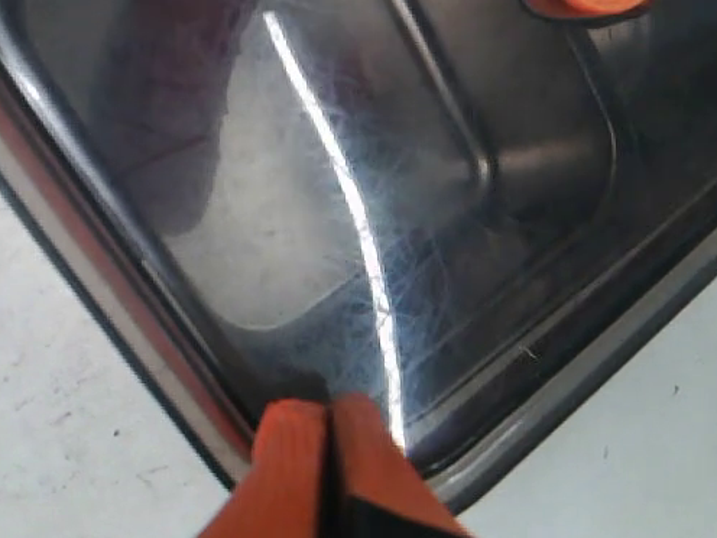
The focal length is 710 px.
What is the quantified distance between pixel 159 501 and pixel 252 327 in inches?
2.02

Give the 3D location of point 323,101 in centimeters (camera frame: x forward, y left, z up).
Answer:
(20.5, 1.0, 4.8)

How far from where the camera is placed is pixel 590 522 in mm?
252

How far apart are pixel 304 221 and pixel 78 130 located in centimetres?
6.4

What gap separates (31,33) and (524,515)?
0.671ft

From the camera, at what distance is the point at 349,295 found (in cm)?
20.7

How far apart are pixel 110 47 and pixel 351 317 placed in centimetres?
9.8

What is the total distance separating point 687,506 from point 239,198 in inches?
8.02

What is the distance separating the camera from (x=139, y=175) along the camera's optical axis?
0.595ft

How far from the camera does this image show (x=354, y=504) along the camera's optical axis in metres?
0.083

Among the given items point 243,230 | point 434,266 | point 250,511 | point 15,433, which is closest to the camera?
point 250,511

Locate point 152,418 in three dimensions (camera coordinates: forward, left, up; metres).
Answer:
(0.186, 0.054, -0.039)

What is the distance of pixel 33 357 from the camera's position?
173mm

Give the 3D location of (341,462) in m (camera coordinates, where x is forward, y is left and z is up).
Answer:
(0.094, 0.002, -0.025)

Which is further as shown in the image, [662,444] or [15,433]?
[662,444]

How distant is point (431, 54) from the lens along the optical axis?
22.0 centimetres

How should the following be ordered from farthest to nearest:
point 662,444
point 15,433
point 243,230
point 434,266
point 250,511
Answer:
point 662,444 > point 434,266 > point 243,230 > point 15,433 > point 250,511

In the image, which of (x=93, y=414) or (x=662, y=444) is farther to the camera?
(x=662, y=444)

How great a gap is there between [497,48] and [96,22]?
4.80 inches

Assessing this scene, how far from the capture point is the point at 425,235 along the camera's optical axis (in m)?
0.218

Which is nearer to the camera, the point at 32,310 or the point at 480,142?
the point at 32,310

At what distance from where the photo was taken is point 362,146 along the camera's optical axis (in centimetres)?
21.0

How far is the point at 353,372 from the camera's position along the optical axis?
0.206 metres
